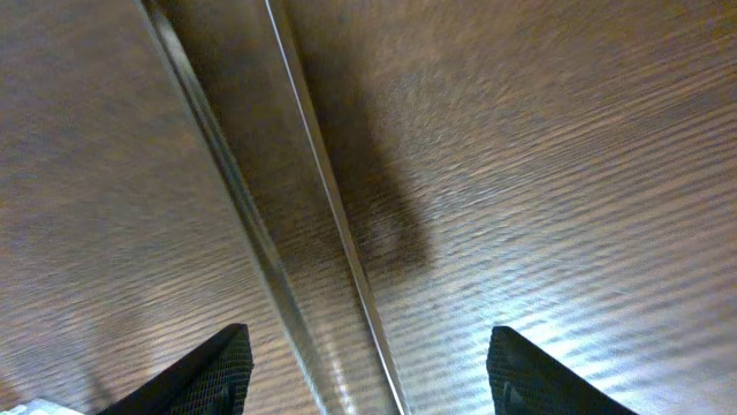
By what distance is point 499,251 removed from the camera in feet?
0.40

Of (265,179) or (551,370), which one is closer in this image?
(551,370)

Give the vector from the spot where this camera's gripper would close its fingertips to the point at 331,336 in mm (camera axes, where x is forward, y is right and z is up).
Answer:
(32, -11, -9)

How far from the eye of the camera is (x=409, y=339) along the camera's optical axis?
12.7 cm

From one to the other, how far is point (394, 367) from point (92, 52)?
143mm

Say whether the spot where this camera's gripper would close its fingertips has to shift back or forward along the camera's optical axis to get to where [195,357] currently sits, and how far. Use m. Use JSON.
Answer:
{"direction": "back", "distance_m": 0.022}

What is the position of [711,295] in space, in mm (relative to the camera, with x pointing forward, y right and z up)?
(123, 115, -30)

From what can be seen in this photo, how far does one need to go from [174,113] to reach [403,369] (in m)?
0.11

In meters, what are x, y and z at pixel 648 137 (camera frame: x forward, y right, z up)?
(0.118, 0.090, 0.022)

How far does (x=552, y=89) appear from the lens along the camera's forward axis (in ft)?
0.38

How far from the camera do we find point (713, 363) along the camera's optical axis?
126 mm

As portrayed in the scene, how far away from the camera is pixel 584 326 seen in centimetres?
12.5

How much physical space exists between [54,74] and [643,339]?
0.698ft

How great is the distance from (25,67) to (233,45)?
6.7 centimetres

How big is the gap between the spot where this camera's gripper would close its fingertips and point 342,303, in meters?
0.03

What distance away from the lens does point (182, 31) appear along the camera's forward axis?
116 mm

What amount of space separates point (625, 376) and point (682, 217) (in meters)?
0.06

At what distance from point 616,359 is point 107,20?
0.20m

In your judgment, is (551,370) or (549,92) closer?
(551,370)

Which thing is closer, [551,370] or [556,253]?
[551,370]

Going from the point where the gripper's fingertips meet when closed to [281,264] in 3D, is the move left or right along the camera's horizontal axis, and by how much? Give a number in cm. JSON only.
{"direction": "left", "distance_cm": 2.8}

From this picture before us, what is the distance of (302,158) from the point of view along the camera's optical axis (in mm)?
120

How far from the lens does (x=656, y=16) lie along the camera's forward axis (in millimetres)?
114

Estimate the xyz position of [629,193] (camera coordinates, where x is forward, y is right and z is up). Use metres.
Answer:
(0.120, 0.086, 0.004)

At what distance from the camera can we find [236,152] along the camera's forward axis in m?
0.12
